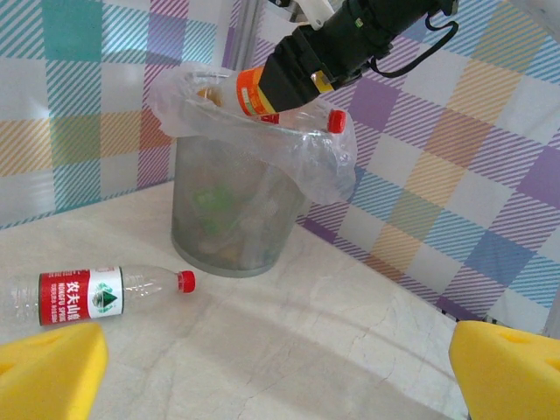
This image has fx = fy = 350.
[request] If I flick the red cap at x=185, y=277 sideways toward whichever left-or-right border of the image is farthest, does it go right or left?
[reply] right
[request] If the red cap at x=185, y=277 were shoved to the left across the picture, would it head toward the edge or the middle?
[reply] the edge
